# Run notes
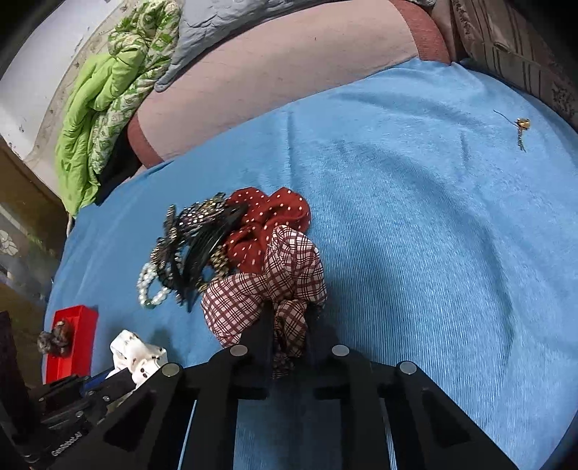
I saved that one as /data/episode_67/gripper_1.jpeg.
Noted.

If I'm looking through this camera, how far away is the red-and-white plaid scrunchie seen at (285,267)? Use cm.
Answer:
10.1 cm
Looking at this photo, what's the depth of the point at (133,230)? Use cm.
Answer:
32.2 cm
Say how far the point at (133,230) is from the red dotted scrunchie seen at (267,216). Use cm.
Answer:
30.9 cm
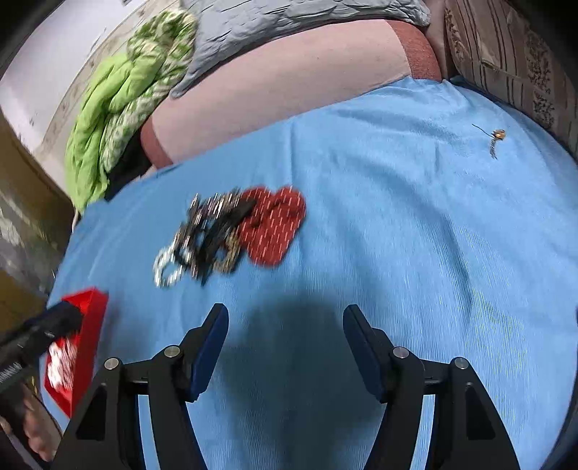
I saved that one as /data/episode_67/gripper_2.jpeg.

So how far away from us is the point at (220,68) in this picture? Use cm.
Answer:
35.4 cm
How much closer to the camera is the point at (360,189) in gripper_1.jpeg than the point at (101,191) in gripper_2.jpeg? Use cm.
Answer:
39.4 cm
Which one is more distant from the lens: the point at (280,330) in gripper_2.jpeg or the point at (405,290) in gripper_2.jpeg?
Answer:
the point at (280,330) in gripper_2.jpeg
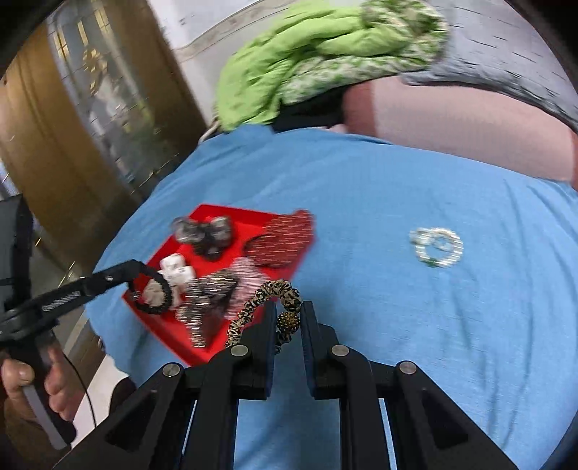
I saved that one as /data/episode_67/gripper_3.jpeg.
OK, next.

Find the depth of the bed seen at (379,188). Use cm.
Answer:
35.3 cm
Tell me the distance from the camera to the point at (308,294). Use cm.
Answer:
25.9 cm
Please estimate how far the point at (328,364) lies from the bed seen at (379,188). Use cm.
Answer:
35.1 cm
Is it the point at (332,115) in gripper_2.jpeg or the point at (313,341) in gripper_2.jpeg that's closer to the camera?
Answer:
the point at (313,341) in gripper_2.jpeg
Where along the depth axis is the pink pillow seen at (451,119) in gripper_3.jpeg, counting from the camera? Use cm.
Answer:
33.9 cm
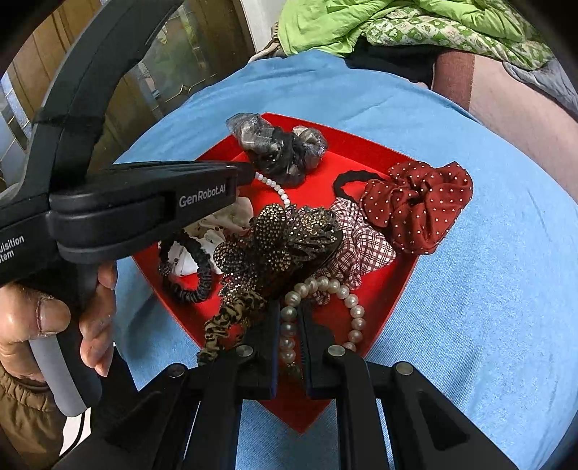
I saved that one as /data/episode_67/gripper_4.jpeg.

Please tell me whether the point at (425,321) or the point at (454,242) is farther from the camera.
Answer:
the point at (454,242)
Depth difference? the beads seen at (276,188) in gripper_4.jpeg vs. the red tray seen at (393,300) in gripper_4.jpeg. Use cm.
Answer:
7.5 cm
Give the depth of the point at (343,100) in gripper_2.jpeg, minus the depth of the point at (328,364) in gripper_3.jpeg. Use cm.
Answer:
30.6 cm
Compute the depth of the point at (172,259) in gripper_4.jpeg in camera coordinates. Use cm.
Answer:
15.7 cm
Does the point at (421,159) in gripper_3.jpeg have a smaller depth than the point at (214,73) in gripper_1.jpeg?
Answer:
no
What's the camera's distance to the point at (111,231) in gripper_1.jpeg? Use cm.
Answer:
37.8 cm
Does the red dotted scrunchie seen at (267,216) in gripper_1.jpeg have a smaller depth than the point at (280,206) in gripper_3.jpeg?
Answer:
yes
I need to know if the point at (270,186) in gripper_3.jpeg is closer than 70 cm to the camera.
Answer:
yes
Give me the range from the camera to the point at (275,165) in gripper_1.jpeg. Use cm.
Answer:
23.2 cm
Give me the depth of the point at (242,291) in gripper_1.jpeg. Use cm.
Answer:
10.2 cm
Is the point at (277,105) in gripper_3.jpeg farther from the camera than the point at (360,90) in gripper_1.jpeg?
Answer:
yes
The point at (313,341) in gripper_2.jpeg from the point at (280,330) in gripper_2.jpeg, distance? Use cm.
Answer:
2.8 cm
